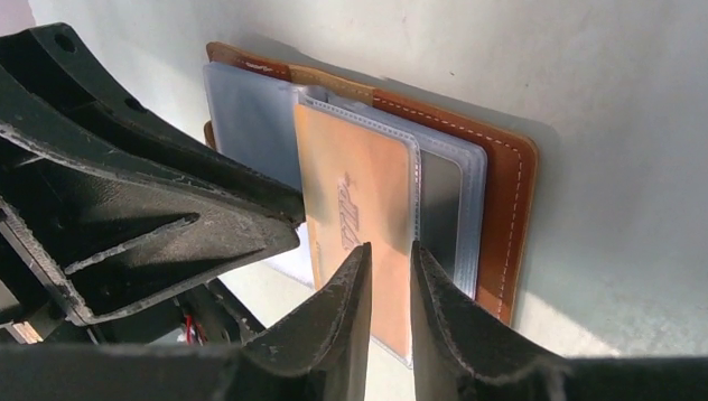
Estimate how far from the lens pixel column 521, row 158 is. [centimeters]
roughly 11.8 centimeters

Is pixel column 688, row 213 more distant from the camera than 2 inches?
yes

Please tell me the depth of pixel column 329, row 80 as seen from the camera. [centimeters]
roughly 16.7 centimeters

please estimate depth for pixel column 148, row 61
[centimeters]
roughly 30.1 centimeters

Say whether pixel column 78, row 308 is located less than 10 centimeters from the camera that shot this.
no

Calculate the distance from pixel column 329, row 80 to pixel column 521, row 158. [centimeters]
roughly 7.7 centimeters

